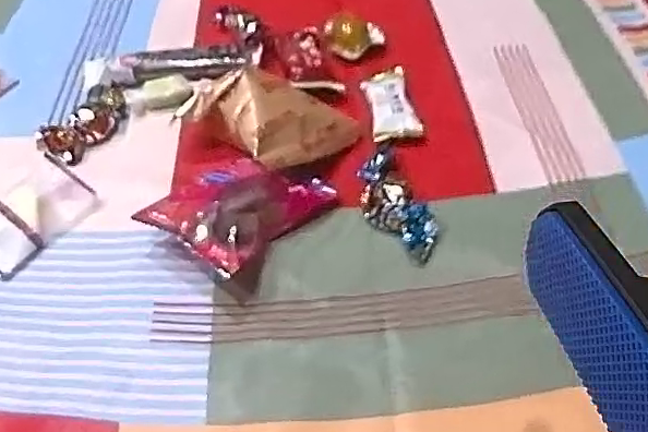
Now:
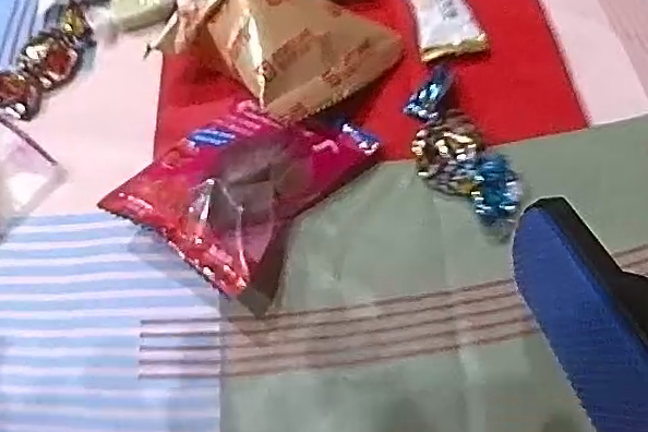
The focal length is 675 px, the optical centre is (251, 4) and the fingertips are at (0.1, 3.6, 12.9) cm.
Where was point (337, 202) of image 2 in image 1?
[303, 232]
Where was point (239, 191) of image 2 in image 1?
[234, 216]
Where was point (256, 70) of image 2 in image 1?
[253, 133]
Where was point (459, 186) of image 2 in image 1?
[393, 224]
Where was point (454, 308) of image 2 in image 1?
[382, 304]
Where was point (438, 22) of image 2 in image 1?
[388, 115]
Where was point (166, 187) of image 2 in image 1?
[181, 207]
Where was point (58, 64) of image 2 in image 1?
[100, 127]
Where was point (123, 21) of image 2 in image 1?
[151, 100]
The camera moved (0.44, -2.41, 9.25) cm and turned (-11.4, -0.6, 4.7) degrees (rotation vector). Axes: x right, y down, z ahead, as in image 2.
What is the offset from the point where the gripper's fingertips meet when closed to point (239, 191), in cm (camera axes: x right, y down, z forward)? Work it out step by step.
Same point in image 1: (234, 216)
Lens distortion: small
Corrected for the turn = (234, 216) rotated by (11.4, 0.6, -4.7) degrees = (253, 76)
Parallax in y = 76 - 191 = -115 px
Pixels from centre = 76 - 4 = 72 px
Depth = (focal length × move down - pixels from centre × move ahead) / parallax = (675 × (-2.41) - 72 × 9.25) / (-115) = (-1626.75 - 666) / (-115) = -2292.75 / (-115) = 19.9 cm
Right of the camera ≈ -0.4 cm
Down from the camera ≈ 5.7 cm
From the fingertips = (right, down, depth) - fingertips = (-0.4, 5.7, 19.9) - (0.1, 3.6, 12.9) = (-0.5, 2.1, 7.0) cm
Between the fingers? no
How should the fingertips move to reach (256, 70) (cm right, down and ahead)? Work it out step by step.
Same point in image 1: (253, 133)
Lens distortion: small
Corrected for the turn = (253, 133) rotated by (11.4, 0.6, -4.7) degrees = (265, -4)
Parallax in y = -4 - 70 = -74 px
Pixels from centre = -4 - 4 = -8 px
Depth = (focal length × move down - pixels from centre × move ahead) / parallax = (675 × (-2.41) - (-8) × 9.25) / (-74) = (-1626.75 - (-74)) / (-74) = -1552.75 / (-74) = 21.0 cm
Right of the camera = (x - centre x) × depth / focal length = (256 - 251) × 21.0 / 675 = 0.2 cm
Down from the camera = (y - centre y) × depth / focal length = (70 - 4) × 21.0 / 675 = 2.1 cm
From the fingertips = (right, down, depth) - fingertips = (0.2, 2.1, 21.0) - (0.1, 3.6, 12.9) = (0.1, -1.5, 8.1) cm
Between the fingers? no
